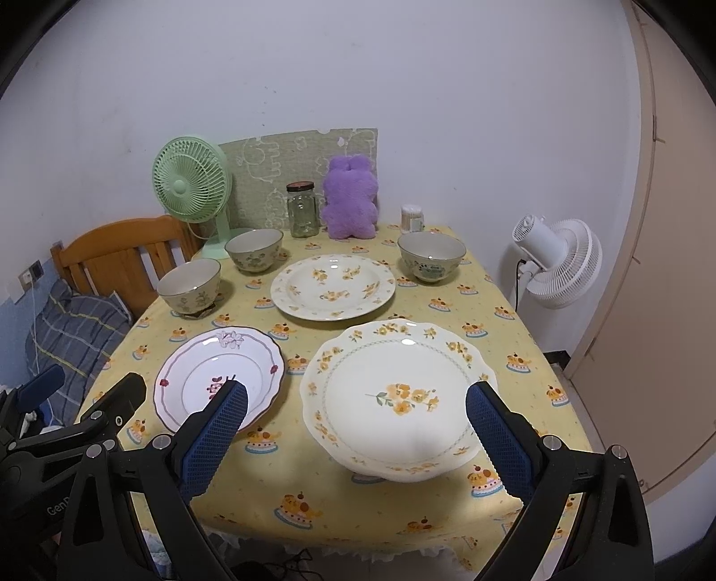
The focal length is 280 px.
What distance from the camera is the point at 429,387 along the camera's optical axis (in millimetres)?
306

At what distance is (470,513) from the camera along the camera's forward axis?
0.183m

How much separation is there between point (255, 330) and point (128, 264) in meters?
0.863

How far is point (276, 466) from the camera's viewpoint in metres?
0.233

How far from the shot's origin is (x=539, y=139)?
59.3 centimetres

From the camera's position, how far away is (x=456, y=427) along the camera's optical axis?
0.834 feet

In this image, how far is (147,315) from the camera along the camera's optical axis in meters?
0.434

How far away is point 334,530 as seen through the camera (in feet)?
0.598

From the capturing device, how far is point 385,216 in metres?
0.761

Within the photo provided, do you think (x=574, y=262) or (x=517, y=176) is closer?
(x=574, y=262)

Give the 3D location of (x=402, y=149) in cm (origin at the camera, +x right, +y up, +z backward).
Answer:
(12.4, 42.1, -64.9)

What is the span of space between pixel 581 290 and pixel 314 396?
694 mm

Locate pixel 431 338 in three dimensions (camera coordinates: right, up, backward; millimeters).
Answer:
(98, -42, -346)

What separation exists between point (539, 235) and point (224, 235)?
833mm

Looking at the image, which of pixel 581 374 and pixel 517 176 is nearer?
pixel 517 176

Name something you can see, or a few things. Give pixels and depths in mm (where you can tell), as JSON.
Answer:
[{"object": "glass jar", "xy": [304, 215]}, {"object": "green fan", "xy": [193, 188], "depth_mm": 476}, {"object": "round flowered plate", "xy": [334, 286], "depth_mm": 491}, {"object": "purple plush toy", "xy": [351, 204], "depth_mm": 632}, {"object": "white floor fan", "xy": [560, 264], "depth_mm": 602}, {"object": "small white container", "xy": [412, 217], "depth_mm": 664}]

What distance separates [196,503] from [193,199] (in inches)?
22.30

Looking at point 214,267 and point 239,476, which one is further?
point 214,267
